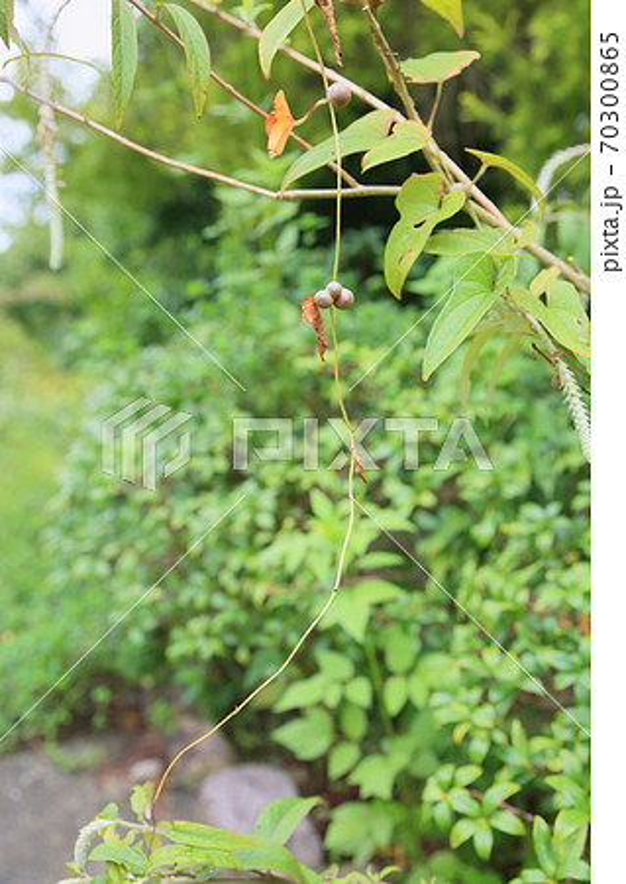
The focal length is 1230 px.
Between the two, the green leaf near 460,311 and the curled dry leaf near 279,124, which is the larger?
the green leaf
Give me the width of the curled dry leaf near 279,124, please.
14 mm
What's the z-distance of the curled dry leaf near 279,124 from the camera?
628 mm
